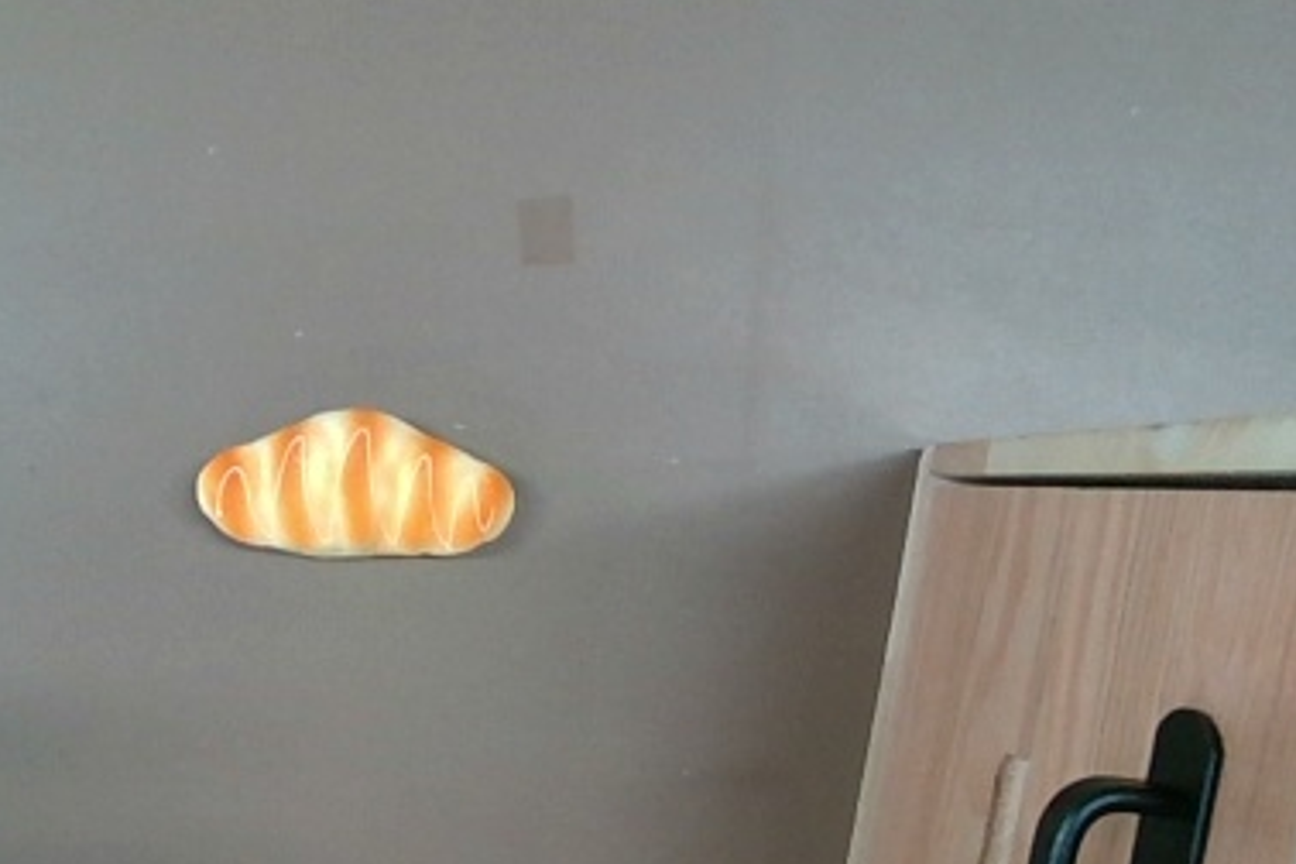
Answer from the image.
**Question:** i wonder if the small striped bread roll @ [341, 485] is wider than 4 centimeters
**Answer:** yep

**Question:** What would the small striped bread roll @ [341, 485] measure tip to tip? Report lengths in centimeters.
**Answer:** 13.2 centimeters

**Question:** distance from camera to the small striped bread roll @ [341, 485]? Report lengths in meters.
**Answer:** 0.560 meters

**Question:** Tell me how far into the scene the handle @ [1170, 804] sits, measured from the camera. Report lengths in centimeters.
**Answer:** 33.3 centimeters

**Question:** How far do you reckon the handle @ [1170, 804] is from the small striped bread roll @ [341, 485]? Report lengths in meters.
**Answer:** 0.337 meters

